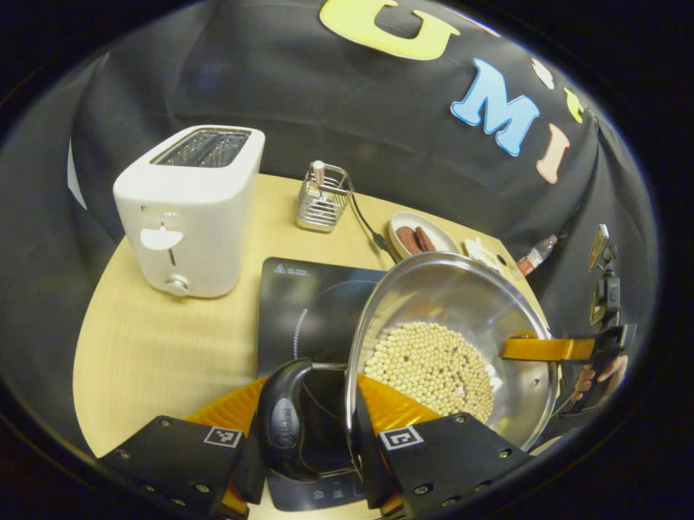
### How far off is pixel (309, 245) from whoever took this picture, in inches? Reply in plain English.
The z-distance from the camera to pixel (309, 245) is 14.1 in.

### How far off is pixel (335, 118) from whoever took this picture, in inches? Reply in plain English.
The z-distance from the camera to pixel (335, 118) is 15.2 in.

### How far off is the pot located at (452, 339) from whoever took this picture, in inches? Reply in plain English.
The z-distance from the camera to the pot located at (452, 339) is 10.1 in.

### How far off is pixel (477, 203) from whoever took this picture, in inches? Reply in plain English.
The z-distance from the camera to pixel (477, 203) is 25.7 in.

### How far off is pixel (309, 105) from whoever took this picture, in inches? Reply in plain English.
The z-distance from the camera to pixel (309, 105) is 13.8 in.

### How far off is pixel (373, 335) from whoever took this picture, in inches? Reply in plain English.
The z-distance from the camera to pixel (373, 335) is 8.2 in.

